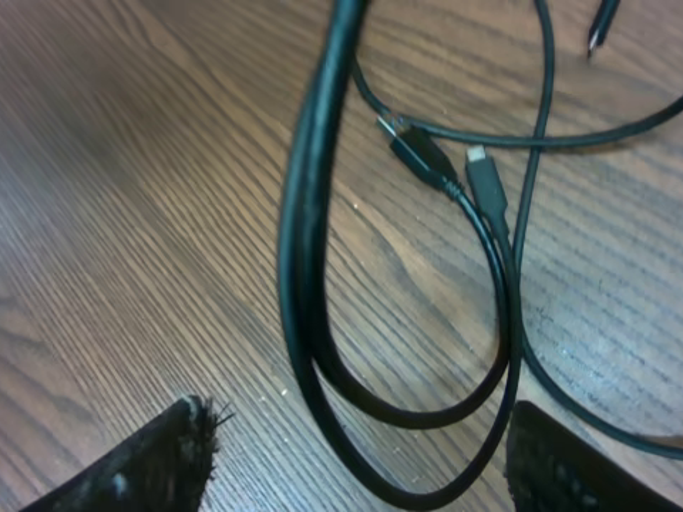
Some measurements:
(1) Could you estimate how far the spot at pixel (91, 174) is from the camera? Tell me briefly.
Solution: The depth is 25.6 centimetres.
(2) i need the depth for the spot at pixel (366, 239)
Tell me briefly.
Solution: The spot at pixel (366, 239) sits about 20.6 centimetres away.
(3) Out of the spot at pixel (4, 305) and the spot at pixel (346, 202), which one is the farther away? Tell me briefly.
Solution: The farther one is the spot at pixel (4, 305).
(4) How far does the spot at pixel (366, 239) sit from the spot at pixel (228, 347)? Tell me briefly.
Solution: approx 8.0 centimetres
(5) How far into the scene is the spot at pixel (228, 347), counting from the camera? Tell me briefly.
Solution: 21.4 centimetres, roughly.
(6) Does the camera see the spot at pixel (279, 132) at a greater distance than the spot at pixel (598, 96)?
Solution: yep
